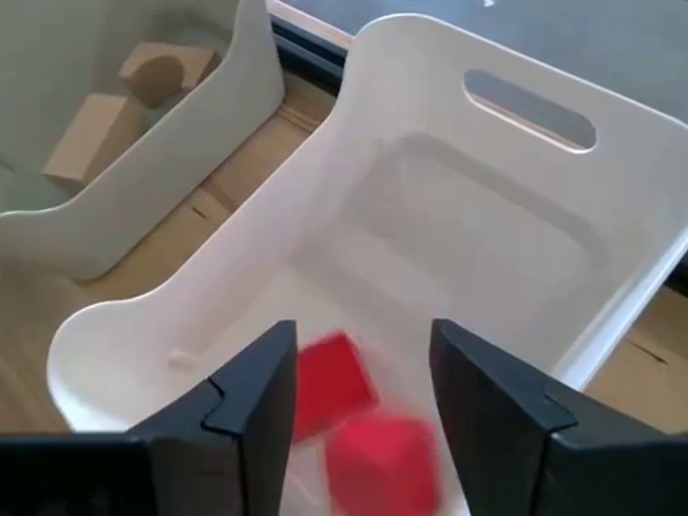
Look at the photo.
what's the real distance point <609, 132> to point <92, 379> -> around 205 millimetres
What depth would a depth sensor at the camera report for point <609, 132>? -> around 170 millimetres
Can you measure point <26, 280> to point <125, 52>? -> around 181 millimetres
